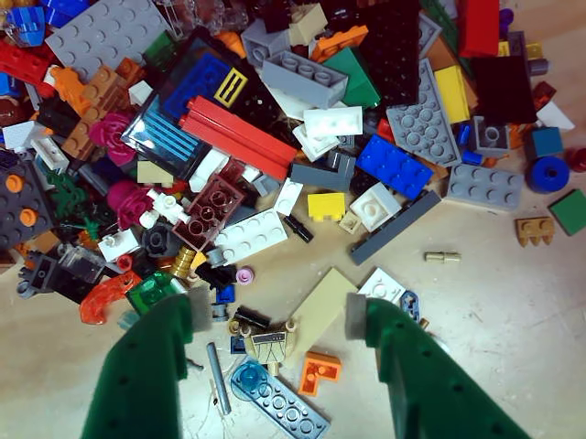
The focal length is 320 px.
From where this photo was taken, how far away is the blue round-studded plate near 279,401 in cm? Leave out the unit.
22.7
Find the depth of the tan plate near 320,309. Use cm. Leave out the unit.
23.8
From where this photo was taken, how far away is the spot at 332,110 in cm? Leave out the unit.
21.3
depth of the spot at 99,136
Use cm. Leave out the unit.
22.9
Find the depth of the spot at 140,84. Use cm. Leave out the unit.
23.2
